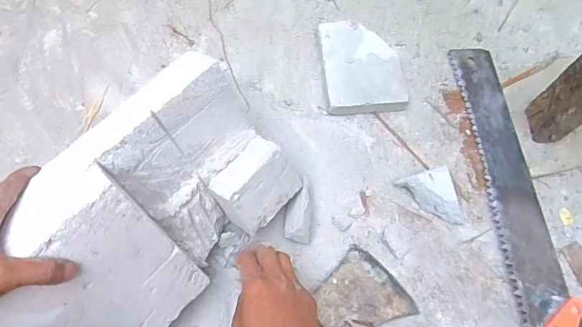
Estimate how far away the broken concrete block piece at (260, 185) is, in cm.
57.7
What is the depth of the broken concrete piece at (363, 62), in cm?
71.9
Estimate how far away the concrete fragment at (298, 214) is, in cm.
61.4
